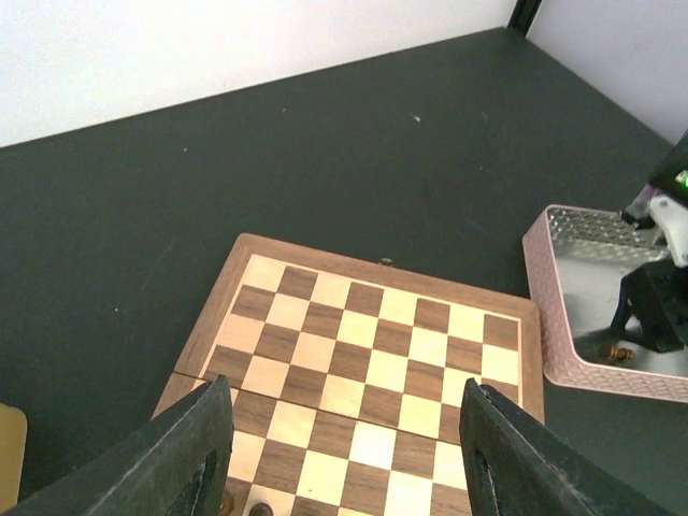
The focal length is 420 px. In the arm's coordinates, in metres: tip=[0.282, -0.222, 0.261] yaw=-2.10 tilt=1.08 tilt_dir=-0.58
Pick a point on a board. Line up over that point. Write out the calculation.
Board: pixel (347, 357)
Spot straight below the gripper: (314, 514)
Gap right in the image ≈ 0.020 m
Gap up in the image ≈ 0.109 m
Image right, in the arm's axes = (cos(yaw), sin(yaw)) = (cos(-2.10), sin(-2.10)) = (-0.505, -0.863)
Image up, in the arm's axes = (-sin(yaw), cos(yaw)) = (0.863, -0.505)
Move = gap right × image right + gap up × image up = 0.020 × (-0.505, -0.863) + 0.109 × (0.863, -0.505) = (0.084, -0.072) m
Goal = tip + move = (0.282, -0.222) + (0.084, -0.072) = (0.366, -0.294) m
Length of the move = √(0.084² + (-0.072)²) = 0.111 m
Lined up before moving (within 0.02 m)? 0.111 ≥ 0.02, so no
